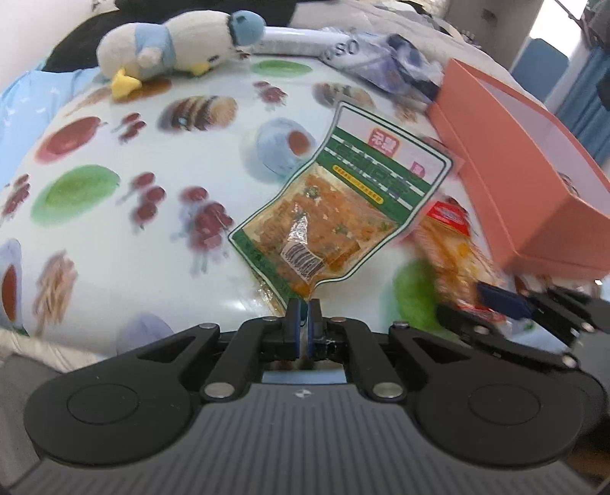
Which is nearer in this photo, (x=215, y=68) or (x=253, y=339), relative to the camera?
(x=253, y=339)

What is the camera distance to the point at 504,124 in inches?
9.59

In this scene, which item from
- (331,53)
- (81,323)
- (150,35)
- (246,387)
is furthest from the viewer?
(331,53)

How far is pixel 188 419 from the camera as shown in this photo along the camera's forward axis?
0.158ft

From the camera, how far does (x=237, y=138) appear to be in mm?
297

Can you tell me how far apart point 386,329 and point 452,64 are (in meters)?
0.42

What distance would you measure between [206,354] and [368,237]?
107mm

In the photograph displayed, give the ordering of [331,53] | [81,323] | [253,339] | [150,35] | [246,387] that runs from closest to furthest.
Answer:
1. [246,387]
2. [253,339]
3. [81,323]
4. [150,35]
5. [331,53]

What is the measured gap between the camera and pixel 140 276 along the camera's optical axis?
18.0 centimetres

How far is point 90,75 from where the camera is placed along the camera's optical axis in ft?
1.18

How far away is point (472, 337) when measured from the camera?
14.1cm

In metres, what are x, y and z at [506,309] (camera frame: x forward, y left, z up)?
(0.168, -0.149, -0.052)

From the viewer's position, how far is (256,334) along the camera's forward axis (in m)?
0.09

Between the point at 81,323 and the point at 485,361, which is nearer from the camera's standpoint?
the point at 485,361

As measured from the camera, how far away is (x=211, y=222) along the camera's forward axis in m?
0.22

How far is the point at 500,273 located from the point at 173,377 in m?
0.30

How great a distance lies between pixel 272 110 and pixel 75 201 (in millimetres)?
259

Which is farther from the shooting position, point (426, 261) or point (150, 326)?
point (426, 261)

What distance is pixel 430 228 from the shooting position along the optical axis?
0.23 meters

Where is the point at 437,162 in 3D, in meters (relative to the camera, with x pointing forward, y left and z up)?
(0.133, -0.068, 0.040)

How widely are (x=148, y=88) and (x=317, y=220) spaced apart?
1.217ft

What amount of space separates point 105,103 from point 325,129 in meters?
0.33

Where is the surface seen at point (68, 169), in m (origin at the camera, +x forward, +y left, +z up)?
(0.224, 0.260, 0.077)
